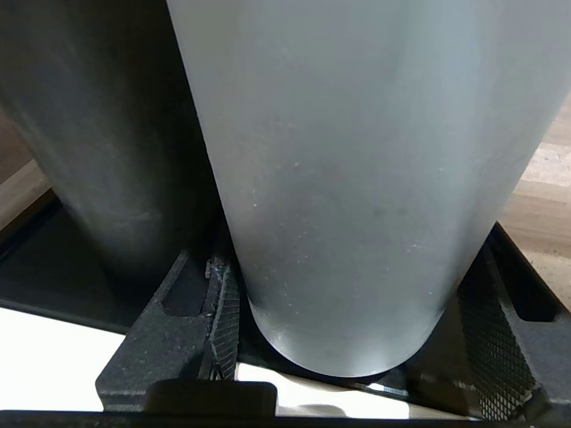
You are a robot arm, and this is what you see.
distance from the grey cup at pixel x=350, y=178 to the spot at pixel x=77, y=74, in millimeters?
approximately 79 mm
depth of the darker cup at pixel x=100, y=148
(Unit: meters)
approximately 0.109 m
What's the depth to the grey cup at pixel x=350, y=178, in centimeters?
approximately 4.6 cm
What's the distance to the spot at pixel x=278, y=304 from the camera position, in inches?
approximately 2.8 in
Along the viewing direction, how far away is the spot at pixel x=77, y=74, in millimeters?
approximately 94 mm
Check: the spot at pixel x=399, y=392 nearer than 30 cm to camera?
yep
